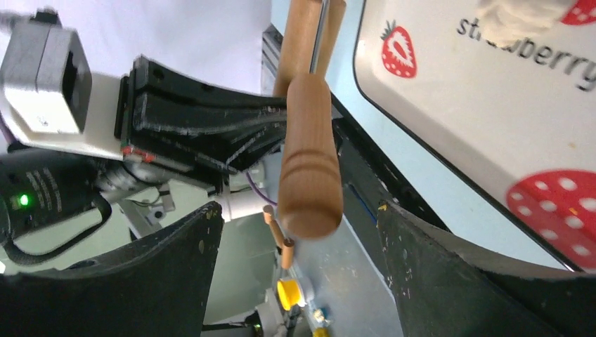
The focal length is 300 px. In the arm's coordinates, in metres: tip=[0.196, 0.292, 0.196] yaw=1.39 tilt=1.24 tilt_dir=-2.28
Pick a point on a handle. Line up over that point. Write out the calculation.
Handle: at (311, 199)
Going straight down, the gripper lands at: (534, 159)
Gap right in the image ≈ 0.023 m (as if seen from straight overhead; perspective puts the point's pixel left of the landing spot)
Gap up in the image ≈ 0.015 m (as if seen from straight overhead; perspective puts the point's pixel below the landing spot)
Image right, in the arm's axes = (cos(yaw), sin(yaw)) = (cos(1.39), sin(1.39)) = (0.180, 0.984)
Image up, in the arm's axes = (-sin(yaw), cos(yaw)) = (-0.984, 0.180)
Move = gap right · image right + gap up · image up = 0.023 · (0.180, 0.984) + 0.015 · (-0.984, 0.180) = (-0.011, 0.025) m
Goal = tip + move = (0.196, 0.292) + (-0.011, 0.025) = (0.185, 0.317) m
Length of the move = √((-0.011)² + 0.025²) = 0.027 m
Lined up already (within 0.02 m)? 0.027 ≥ 0.02, so no
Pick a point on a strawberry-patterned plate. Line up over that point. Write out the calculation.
Strawberry-patterned plate: at (495, 104)
Going straight down, the gripper lands at: (534, 159)
Gap right in the image ≈ -0.037 m
Gap up in the image ≈ 0.033 m
Image right, in the arm's axes = (cos(yaw), sin(yaw)) = (cos(1.39), sin(1.39)) = (0.180, 0.984)
Image up, in the arm's axes = (-sin(yaw), cos(yaw)) = (-0.984, 0.180)
Move = gap right · image right + gap up · image up = -0.037 · (0.180, 0.984) + 0.033 · (-0.984, 0.180) = (-0.039, -0.030) m
Goal = tip + move = (0.196, 0.292) + (-0.039, -0.030) = (0.157, 0.262) m
Length of the move = √((-0.039)² + (-0.030)²) = 0.049 m
Lined up already (within 0.02 m)? 0.049 ≥ 0.02, so no
